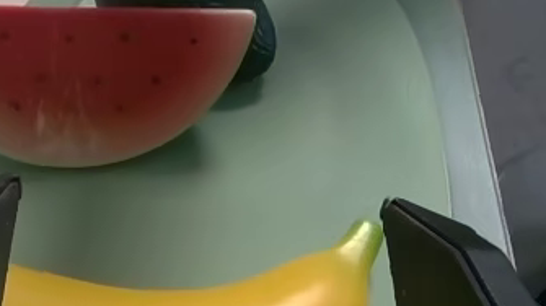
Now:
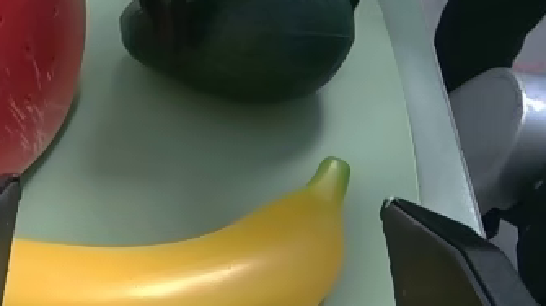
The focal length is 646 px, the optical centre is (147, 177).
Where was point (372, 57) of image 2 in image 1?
[417, 116]
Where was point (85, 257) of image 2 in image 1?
[96, 297]
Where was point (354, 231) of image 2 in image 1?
[384, 295]
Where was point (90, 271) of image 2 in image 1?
out of view
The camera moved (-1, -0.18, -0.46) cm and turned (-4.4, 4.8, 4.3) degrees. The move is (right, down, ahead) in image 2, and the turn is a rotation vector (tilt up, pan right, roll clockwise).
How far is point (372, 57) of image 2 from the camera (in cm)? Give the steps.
Same point in image 1: (417, 116)
Lens distortion: small
With the camera's turn undone = (417, 116) rotated by (4.4, -4.8, -4.3) degrees = (351, 50)
Shift in x = 351 − 372 = -21 px
Pixels from centre = 351 − 147 = 204 px
Depth = (focal length × move right − pixels from centre × move ahead) ÷ shift = (646 × (-1) − 204 × (-0.46)) ÷ (-21) = (-646 − (-93.84)) ÷ (-21) = -552.16 ÷ (-21) = 26.3 cm
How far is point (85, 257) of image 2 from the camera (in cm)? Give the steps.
Same point in image 1: (96, 297)
Lens distortion: small
With the camera's turn undone = (96, 297) rotated by (4.4, -4.8, -4.3) degrees = (49, 253)
Shift in x = 49 − 85 = -36 px
Pixels from centre = 49 − 147 = -98 px
Depth = (focal length × move right − pixels from centre × move ahead) ÷ shift = (646 × (-1) − (-98) × (-0.46)) ÷ (-36) = (-646 − 45.08) ÷ (-36) = -691.08 ÷ (-36) = 19.2 cm
